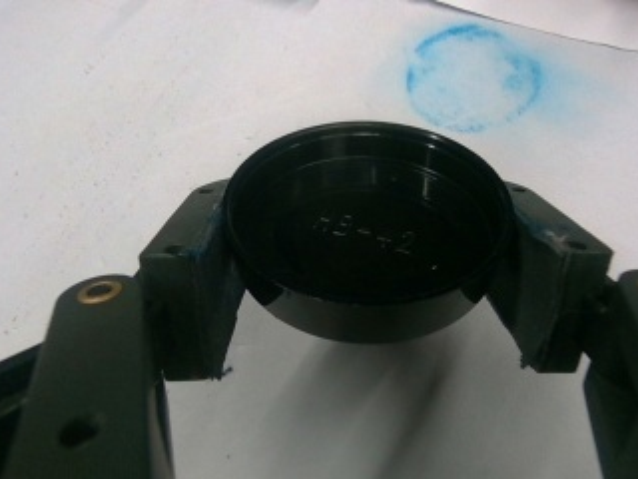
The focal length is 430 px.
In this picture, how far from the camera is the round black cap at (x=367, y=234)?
Depth: 10.2 cm.

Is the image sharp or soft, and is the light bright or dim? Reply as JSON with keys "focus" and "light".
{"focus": "soft", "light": "dim"}

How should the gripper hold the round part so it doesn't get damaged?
Grip it evenly on opposite sides of the rim with only light force, so it doesn't bend or slip.

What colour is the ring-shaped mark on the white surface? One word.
Blue

